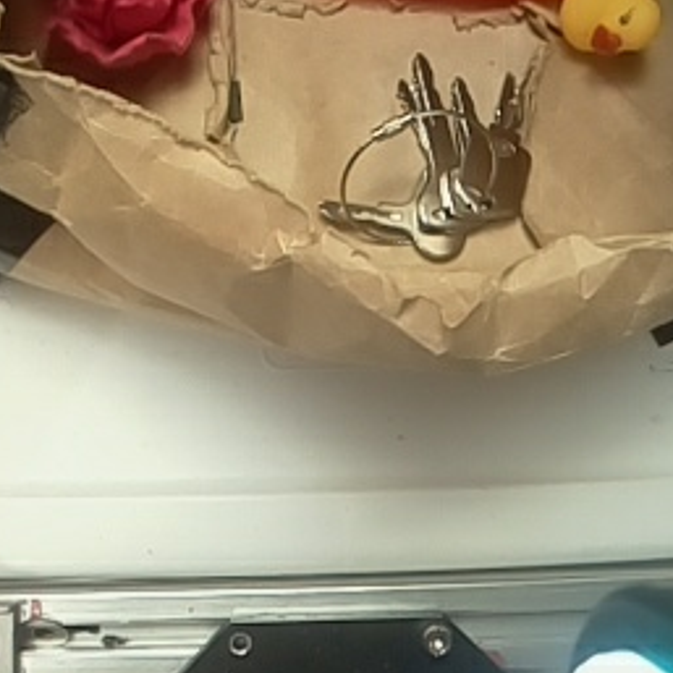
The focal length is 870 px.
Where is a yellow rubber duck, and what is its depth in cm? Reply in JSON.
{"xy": [608, 17], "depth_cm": 26.0}
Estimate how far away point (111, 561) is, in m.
0.28
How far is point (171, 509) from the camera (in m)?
0.28
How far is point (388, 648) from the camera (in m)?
0.25
